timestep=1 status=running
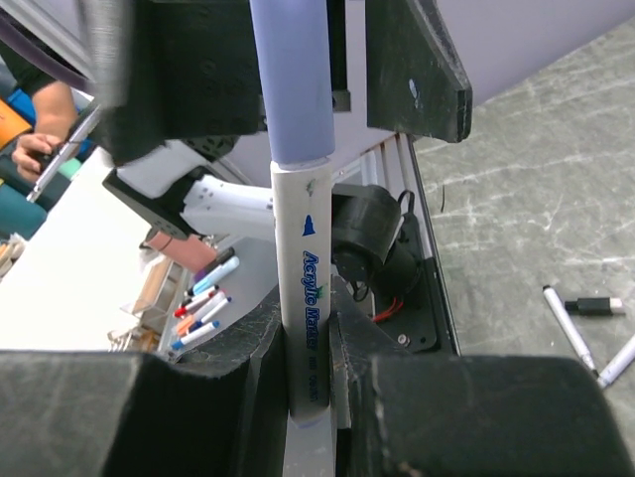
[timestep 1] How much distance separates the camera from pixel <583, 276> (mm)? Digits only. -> 351
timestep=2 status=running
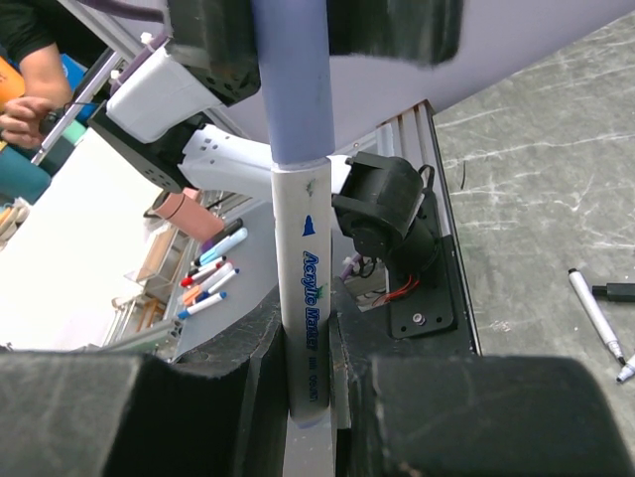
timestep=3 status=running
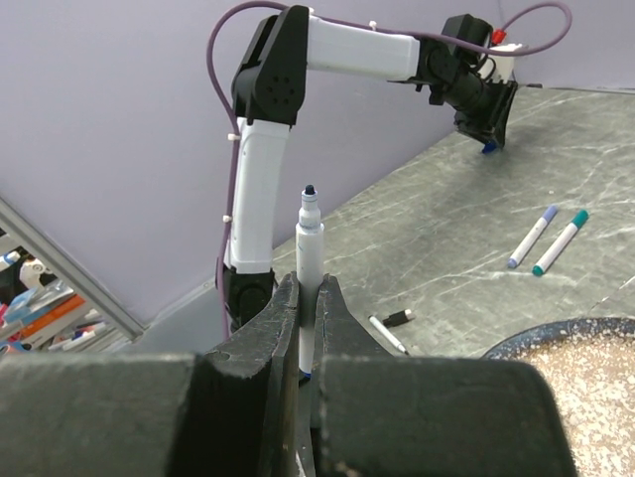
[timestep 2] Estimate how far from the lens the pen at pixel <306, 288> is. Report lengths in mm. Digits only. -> 98
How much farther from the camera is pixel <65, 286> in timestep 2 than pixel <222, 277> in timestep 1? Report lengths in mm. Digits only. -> 1235
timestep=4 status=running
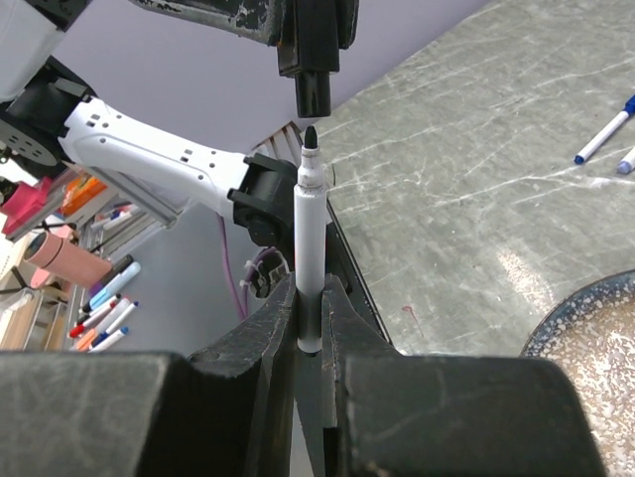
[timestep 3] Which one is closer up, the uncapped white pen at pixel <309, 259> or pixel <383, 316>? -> uncapped white pen at pixel <309, 259>
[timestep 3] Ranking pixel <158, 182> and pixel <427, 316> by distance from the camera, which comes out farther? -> pixel <158, 182>
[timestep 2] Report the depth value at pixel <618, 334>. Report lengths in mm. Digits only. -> 304
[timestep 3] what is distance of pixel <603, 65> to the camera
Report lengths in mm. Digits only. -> 733
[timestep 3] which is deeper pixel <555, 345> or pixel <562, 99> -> pixel <562, 99>
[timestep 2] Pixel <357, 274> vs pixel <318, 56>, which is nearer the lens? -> pixel <318, 56>
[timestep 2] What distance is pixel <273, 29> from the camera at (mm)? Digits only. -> 65
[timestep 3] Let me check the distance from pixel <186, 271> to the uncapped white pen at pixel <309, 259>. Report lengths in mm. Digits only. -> 744
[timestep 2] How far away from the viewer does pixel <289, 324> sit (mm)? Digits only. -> 102
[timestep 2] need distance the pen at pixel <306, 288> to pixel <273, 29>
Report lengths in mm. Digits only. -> 58
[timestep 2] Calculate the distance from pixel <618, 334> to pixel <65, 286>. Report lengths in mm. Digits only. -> 2315
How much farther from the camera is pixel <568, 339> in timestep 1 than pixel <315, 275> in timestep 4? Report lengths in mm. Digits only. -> 207
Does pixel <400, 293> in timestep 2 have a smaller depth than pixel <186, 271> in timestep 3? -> yes
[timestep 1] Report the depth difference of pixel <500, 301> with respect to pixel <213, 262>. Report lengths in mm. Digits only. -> -414
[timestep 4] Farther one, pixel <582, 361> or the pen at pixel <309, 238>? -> pixel <582, 361>
